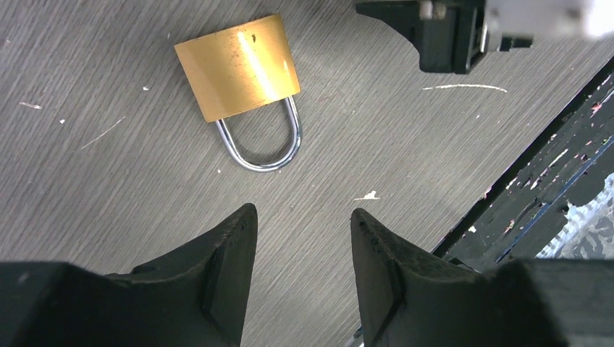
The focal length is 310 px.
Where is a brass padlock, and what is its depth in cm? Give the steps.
Pixel: (237, 64)
Opposite edges: (226, 29), (269, 170)
Apparent size = sqrt((269 - 226)^2 + (170 - 29)^2) = 147 px
True size ≈ 9.7 cm
Distance = focal length * true size / apparent size = 310 * 9.7 / 147 = 20.5 cm
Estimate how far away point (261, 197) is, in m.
0.249
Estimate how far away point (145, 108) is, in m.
0.206
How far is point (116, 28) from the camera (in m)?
0.185
